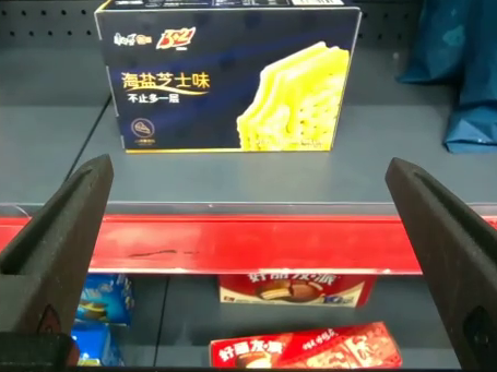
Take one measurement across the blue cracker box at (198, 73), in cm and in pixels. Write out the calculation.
Real span ≈ 20.5 cm
Edge pixels: (107, 75), (347, 72)
Span in the image = sqrt((347 - 107)^2 + (75 - 72)^2) = 240 px
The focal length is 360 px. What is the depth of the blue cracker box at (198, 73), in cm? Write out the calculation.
Depth = focal length * real span / span in the image = 360 * 20.5 / 240 = 30.8 cm
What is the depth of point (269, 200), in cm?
29.3
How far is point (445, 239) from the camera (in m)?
0.095
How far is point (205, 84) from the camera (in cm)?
31.1
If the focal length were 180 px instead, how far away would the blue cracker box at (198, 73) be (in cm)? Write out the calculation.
Depth = focal length * real span / span in the image = 180 * 20.5 / 240 = 15.4 cm
